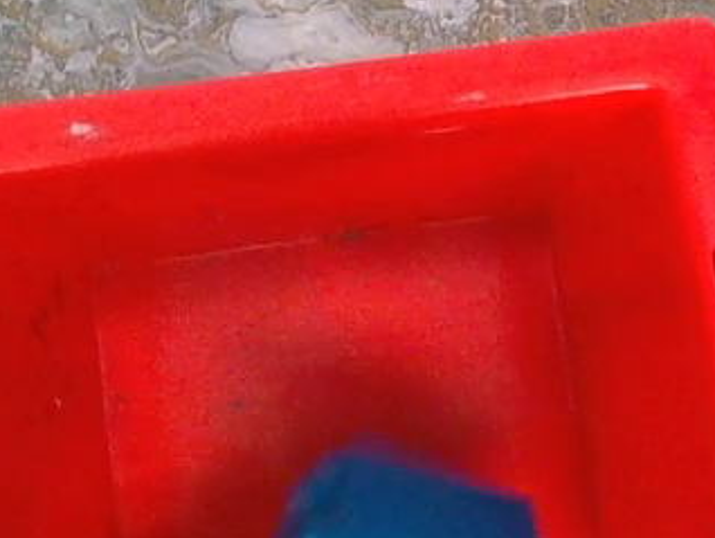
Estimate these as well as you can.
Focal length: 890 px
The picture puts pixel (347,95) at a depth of 12 cm.
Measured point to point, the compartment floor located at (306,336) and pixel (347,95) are 8 cm apart.
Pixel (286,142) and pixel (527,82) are 3 cm apart.
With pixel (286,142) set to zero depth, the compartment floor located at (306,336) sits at 7 cm.
